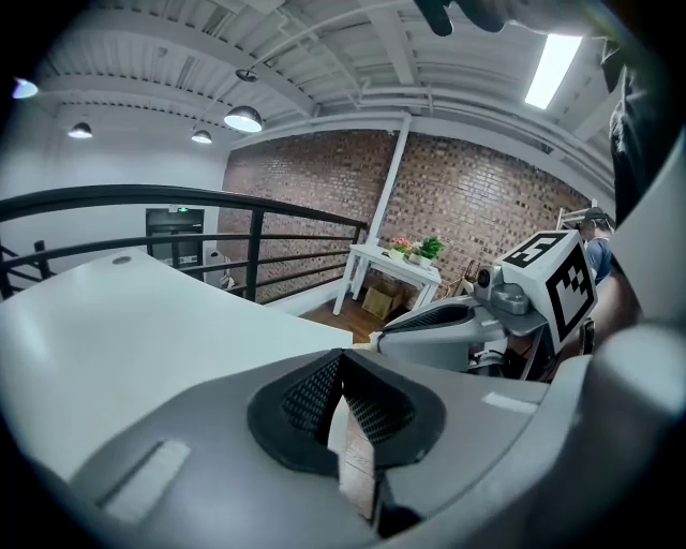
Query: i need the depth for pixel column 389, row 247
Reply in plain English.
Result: The distance between the lens and pixel column 389, row 247 is 2.12 m.
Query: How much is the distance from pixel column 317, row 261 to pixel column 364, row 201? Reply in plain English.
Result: A string stretched from pixel column 317, row 261 to pixel column 364, row 201 would measure 1.26 m.
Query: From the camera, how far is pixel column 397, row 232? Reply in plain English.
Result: The estimated depth of pixel column 397, row 232 from the camera is 2.04 m.
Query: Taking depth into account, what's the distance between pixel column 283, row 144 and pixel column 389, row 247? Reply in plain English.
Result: Measured point to point, pixel column 283, row 144 and pixel column 389, row 247 are 3.16 m apart.
